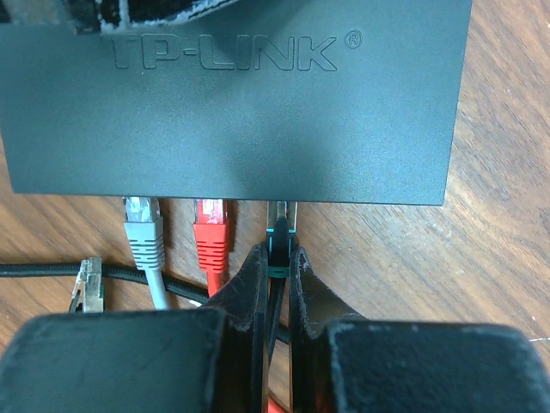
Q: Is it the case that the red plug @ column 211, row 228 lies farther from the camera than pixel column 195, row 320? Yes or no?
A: Yes
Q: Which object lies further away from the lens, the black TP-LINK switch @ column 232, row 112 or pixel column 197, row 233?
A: It's pixel column 197, row 233.
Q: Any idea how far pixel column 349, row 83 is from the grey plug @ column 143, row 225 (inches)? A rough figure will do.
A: Somewhere around 4 in.
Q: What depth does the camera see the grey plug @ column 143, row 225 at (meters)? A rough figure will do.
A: Its depth is about 0.14 m.
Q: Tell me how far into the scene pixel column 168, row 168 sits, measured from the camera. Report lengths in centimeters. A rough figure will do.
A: Looks like 12 cm.
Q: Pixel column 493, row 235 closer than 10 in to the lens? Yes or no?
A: Yes
